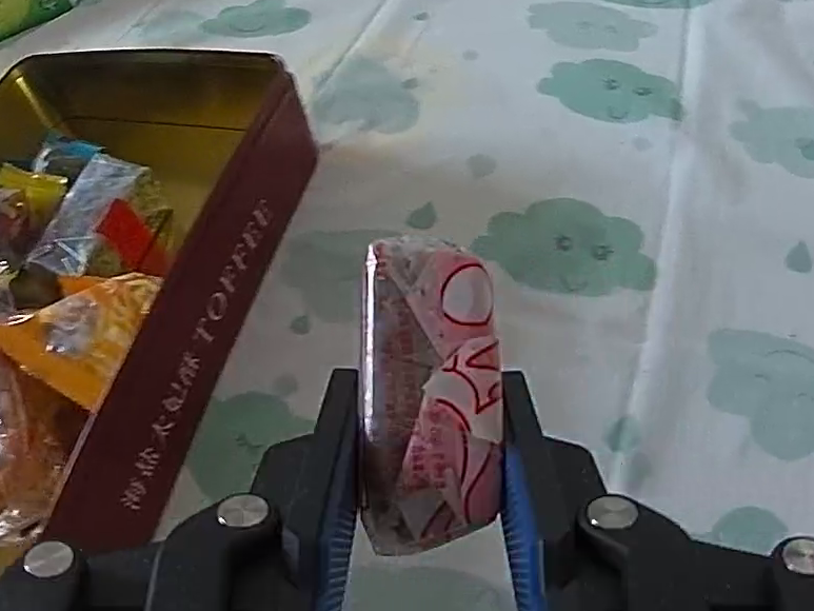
Query: If a detector's box for the yellow snack seen at (76, 340) landed squarely on the pink-and-red snack seen at (433, 435), is the box displaced to the left or right of where it belongs?
Result: right
Query: Turn this photo 90° to the right: does the yellow snack seen at (76, 340) end up above or below the pink-and-red snack seen at (433, 435)?
Result: above
